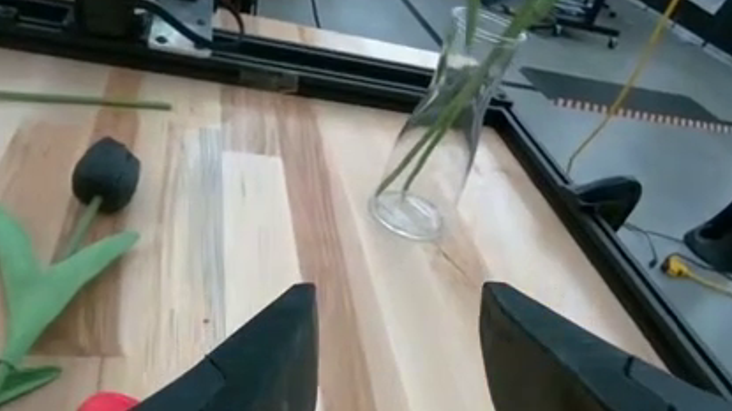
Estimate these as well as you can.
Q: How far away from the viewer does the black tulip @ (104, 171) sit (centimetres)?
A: 31.0 cm
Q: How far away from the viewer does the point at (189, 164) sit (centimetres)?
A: 38.3 cm
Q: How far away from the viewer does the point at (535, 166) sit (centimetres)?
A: 51.1 cm
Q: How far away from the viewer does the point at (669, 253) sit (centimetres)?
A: 225.4 cm
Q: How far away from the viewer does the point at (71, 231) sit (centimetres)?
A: 30.3 cm
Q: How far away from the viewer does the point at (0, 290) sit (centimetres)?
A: 26.1 cm
